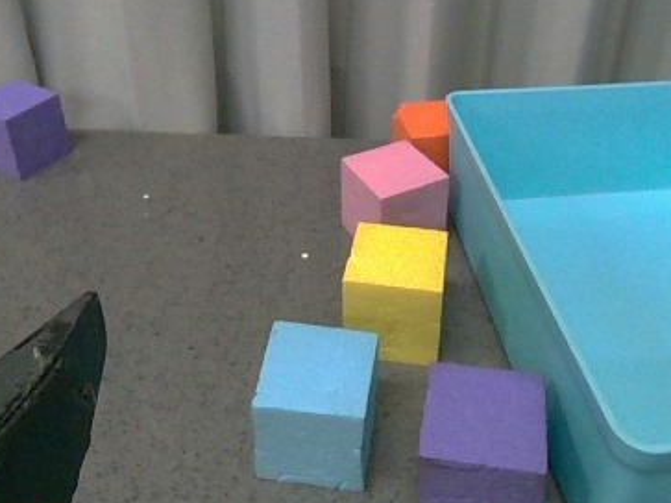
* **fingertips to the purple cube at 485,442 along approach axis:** 0.153 m
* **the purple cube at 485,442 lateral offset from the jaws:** Right 0.064 m
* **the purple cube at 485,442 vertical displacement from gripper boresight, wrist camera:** Down 0.223 m
